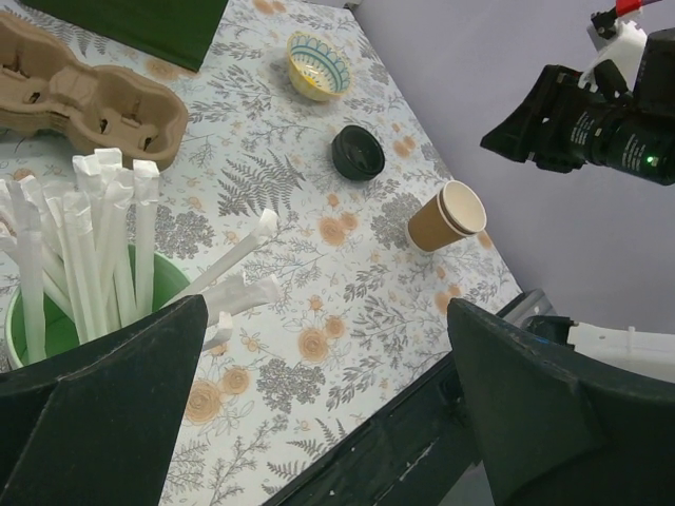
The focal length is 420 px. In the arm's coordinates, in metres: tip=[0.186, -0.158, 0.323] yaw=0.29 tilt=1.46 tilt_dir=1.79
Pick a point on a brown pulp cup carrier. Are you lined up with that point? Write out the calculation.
Brown pulp cup carrier: pixel (107, 105)
Where the gripper would land, going straight down: (140, 429)
Gap right in the image ≈ -0.121 m
Gap up in the image ≈ 0.309 m
Image right, in the arm's axes = (cos(yaw), sin(yaw)) = (cos(0.29), sin(0.29)) = (0.958, 0.286)
Image up, in the arm's axes = (-sin(yaw), cos(yaw)) = (-0.286, 0.958)
Move = gap right · image right + gap up · image up = -0.121 · (0.958, 0.286) + 0.309 · (-0.286, 0.958) = (-0.204, 0.261) m
Target = tip + move = (0.186, -0.158) + (-0.204, 0.261) = (-0.018, 0.103) m
Distance to move = √((-0.204)² + 0.261²) = 0.331 m
Lined up (within 0.02 m)? 0.331 ≥ 0.02, so no
